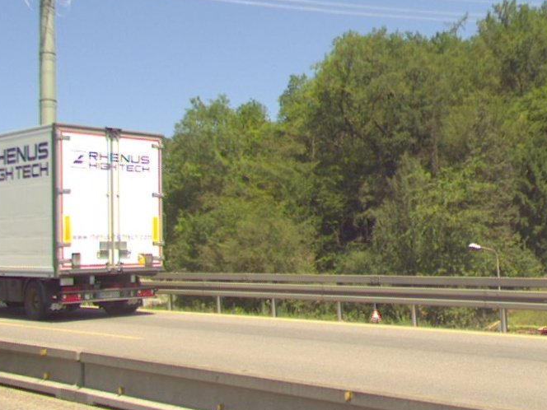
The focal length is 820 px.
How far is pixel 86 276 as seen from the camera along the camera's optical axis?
16462 millimetres

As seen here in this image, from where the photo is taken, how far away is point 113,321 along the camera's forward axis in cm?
1850

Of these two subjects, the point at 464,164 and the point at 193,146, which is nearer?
the point at 193,146

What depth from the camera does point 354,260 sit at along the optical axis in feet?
200

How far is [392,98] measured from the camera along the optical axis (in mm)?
78902

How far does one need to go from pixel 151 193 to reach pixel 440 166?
49.9 m

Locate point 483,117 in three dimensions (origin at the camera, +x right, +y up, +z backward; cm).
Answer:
(1559, 632, -5938)

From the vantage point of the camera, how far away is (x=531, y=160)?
59.6 metres

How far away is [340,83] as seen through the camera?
75.0 meters

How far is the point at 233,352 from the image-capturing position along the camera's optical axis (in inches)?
473

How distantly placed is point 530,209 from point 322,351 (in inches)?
1993

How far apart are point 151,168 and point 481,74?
2327 inches

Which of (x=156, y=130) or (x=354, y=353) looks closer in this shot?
(x=354, y=353)

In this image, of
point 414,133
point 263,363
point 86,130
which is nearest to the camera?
point 263,363

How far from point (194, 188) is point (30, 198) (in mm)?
3371

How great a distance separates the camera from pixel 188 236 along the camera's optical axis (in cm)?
1827

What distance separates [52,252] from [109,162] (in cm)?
223

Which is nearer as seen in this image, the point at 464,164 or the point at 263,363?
the point at 263,363

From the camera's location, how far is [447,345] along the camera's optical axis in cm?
1197

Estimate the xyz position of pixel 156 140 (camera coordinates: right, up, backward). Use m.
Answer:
(-2.37, 1.30, -17.73)

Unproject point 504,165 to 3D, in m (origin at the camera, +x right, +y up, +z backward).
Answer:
(16.98, 2.83, -58.73)

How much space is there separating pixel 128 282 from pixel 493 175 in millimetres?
44581

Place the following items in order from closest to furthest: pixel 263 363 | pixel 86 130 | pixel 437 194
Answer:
pixel 263 363, pixel 86 130, pixel 437 194
